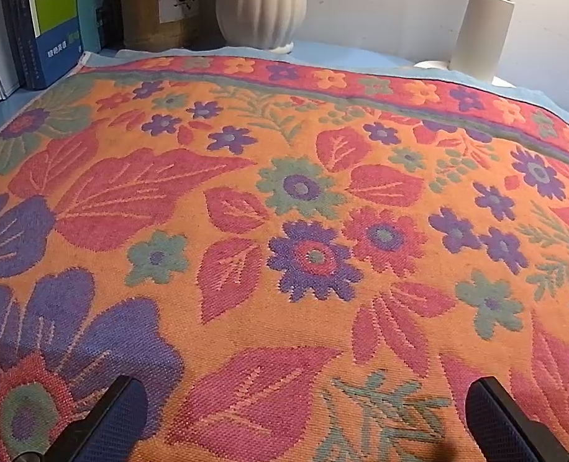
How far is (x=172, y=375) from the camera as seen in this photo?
0.389 ft

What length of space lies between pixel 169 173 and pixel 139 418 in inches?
5.16

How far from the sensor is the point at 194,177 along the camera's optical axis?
0.640 ft

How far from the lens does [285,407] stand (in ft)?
0.374

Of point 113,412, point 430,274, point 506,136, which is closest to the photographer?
point 113,412

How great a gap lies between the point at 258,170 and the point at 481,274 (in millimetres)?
125

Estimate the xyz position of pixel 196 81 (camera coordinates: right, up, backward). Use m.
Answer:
(-0.069, 0.119, -0.281)

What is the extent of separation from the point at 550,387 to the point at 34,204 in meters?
0.260

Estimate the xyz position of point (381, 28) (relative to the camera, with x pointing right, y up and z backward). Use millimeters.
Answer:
(110, 243, -400)

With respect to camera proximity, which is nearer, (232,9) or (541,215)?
(541,215)

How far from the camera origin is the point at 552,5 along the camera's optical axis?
1.024ft

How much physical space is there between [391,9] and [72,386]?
45.8 cm

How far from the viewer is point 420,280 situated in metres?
0.156

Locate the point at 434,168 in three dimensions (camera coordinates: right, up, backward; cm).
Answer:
(9.1, 4.0, -22.1)

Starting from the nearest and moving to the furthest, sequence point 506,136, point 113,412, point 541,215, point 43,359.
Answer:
point 113,412 < point 43,359 < point 541,215 < point 506,136

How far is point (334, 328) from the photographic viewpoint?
0.137 meters

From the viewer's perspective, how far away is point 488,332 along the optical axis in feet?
0.452

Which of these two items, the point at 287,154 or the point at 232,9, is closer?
the point at 287,154

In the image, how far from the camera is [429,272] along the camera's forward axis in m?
0.159

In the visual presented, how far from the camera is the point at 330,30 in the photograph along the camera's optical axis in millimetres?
416

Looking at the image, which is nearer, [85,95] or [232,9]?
[85,95]

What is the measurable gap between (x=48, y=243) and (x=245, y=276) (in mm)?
96

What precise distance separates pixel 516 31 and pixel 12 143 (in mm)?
515
